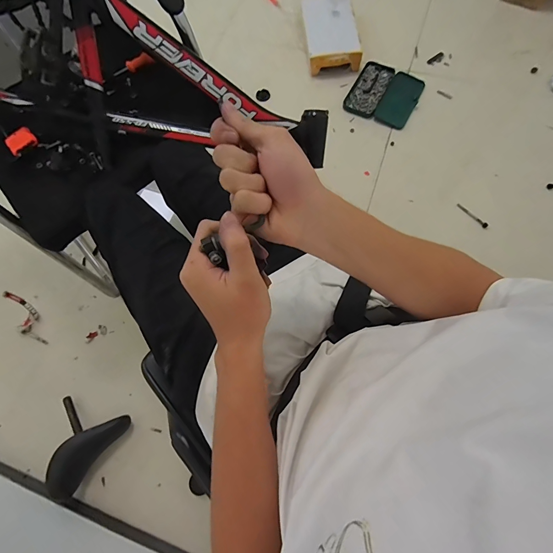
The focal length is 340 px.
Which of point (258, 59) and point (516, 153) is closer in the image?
point (516, 153)

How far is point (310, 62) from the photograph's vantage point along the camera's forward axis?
1.28 meters

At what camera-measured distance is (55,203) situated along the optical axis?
694 millimetres

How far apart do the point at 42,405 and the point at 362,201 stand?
45.98 inches

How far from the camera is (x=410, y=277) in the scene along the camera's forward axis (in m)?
0.32

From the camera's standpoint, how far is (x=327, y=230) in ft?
0.95

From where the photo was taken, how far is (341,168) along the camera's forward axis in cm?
120.2

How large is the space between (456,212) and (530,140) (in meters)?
0.40

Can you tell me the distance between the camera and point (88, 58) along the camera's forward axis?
2.021 feet

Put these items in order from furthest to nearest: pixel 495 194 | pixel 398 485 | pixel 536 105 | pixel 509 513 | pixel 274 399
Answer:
pixel 536 105 → pixel 495 194 → pixel 274 399 → pixel 398 485 → pixel 509 513

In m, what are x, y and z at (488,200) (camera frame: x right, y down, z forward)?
(0.698, -0.252, 1.111)

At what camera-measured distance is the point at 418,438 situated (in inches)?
9.32

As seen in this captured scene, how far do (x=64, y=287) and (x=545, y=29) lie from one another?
6.617 ft

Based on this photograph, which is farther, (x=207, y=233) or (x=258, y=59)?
(x=258, y=59)

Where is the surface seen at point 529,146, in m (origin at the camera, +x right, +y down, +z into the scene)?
(0.878, -0.452, 1.169)

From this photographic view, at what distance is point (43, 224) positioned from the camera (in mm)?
683

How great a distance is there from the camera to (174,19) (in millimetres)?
635

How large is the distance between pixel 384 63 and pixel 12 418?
1.77m

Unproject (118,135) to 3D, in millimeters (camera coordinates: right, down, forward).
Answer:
(-314, -279, 668)

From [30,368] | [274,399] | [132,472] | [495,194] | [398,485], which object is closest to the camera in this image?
[398,485]

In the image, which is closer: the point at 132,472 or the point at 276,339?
the point at 276,339

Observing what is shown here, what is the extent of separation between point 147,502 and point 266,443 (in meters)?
0.79

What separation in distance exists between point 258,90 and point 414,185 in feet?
2.29
